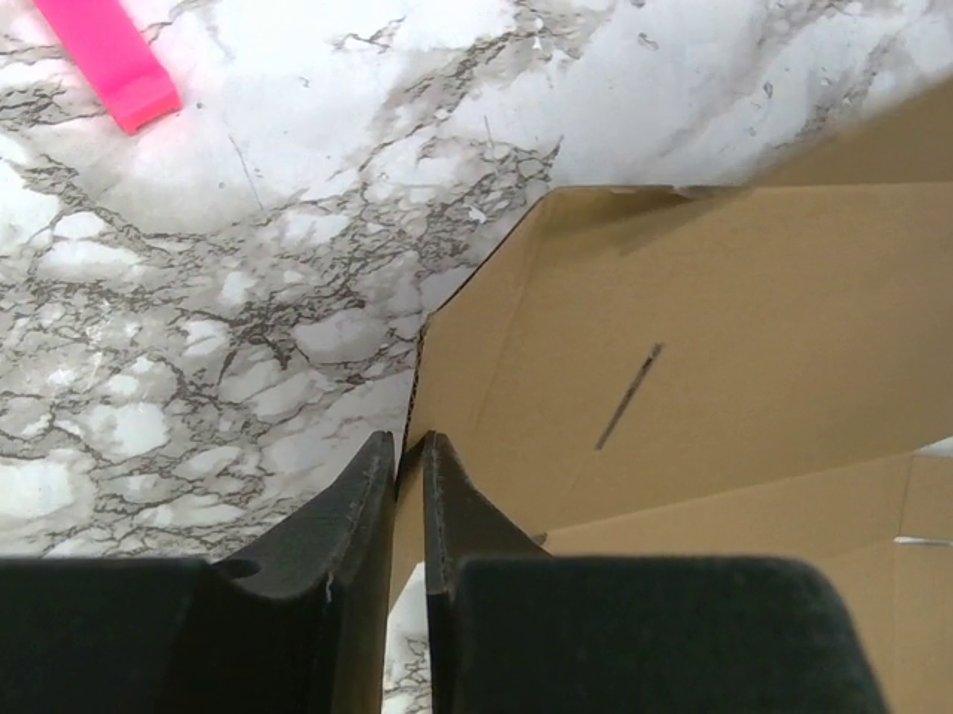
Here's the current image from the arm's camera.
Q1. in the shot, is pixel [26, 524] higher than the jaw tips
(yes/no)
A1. No.

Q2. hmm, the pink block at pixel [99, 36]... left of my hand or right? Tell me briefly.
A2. Relative to the gripper, the pink block at pixel [99, 36] is on the left.

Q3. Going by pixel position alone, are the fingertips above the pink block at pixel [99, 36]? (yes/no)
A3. No.

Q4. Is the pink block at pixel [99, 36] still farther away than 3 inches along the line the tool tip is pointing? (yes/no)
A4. yes

